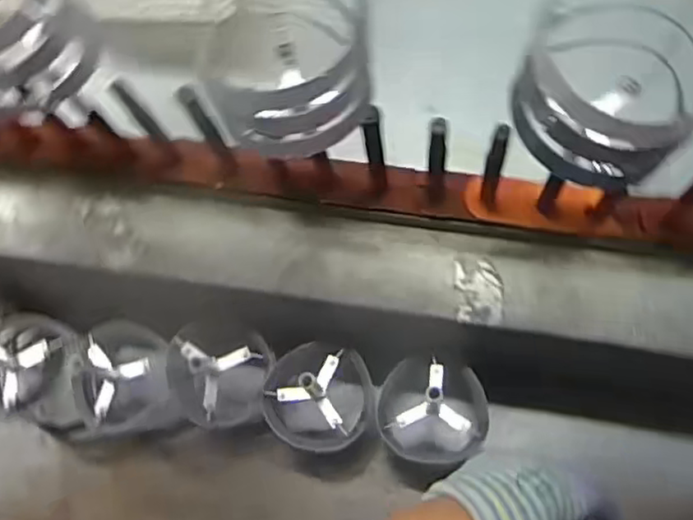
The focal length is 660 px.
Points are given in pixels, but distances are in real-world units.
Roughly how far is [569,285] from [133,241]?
430 millimetres

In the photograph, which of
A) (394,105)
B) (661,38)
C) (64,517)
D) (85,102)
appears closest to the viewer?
(661,38)

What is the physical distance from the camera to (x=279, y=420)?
27.51 inches

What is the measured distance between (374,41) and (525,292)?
1.079 feet

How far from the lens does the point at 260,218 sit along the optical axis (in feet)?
2.214

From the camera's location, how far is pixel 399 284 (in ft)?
2.059

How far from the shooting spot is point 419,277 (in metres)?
0.629

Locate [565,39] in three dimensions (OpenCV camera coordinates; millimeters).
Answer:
(146, -147, 432)

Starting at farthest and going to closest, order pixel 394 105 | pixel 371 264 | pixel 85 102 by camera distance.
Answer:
pixel 394 105
pixel 371 264
pixel 85 102

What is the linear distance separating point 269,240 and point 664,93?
0.381 m

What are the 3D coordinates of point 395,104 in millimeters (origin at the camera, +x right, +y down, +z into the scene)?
(52, -168, 706)

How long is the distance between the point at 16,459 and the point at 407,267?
1.725ft

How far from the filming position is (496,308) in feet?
1.990

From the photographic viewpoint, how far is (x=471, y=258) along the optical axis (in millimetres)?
626

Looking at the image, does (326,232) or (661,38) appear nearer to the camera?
(661,38)

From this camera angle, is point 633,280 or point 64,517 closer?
point 633,280

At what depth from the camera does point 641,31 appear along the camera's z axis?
0.412 m

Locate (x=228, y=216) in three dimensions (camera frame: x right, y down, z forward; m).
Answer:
(-0.121, -0.044, 0.678)

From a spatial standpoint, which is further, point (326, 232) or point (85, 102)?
point (326, 232)

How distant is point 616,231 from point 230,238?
14.72 inches

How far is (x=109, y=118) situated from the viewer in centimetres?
59.2

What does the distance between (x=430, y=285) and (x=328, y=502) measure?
11.23 inches

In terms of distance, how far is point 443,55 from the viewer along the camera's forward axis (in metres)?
0.711
